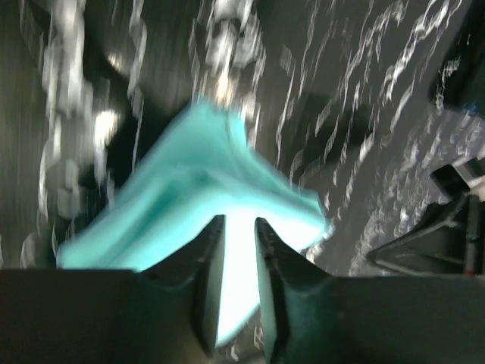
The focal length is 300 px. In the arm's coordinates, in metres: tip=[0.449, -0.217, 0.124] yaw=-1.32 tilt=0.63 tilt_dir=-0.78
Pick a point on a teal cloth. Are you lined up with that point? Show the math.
Teal cloth: pixel (206, 151)
Spot straight below the gripper: (167, 147)
Offset right in the image ≈ 0.028 m
Offset up in the image ≈ -0.006 m
Image right, in the arm's axes = (cos(yaw), sin(yaw)) = (cos(-1.32), sin(-1.32)) = (0.248, -0.969)
Image up, in the arm's axes = (-sin(yaw), cos(yaw)) = (0.969, 0.248)
Move = offset right × image right + offset up × image up = 0.028 × (0.248, -0.969) + (-0.006) × (0.969, 0.248) = (0.001, -0.029) m
Target = tip + move = (0.449, -0.217) + (0.001, -0.029) = (0.450, -0.246) m
Length of the move = √(0.001² + (-0.029)²) = 0.029 m
Lined up (within 0.02 m)? 0.029 ≥ 0.02, so no
